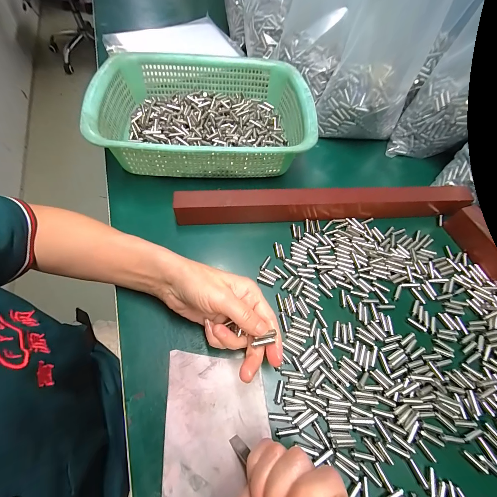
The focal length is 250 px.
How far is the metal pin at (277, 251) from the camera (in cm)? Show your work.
Endpoints: (275, 242), (278, 258)
Actual size: about 2.1 cm
Size in the image = sqrt((278 - 275)^2 + (258 - 242)^2) = 16 px
Depth = focal length * actual size / size in the image = 250 * 2.1 / 16 = 32.8 cm
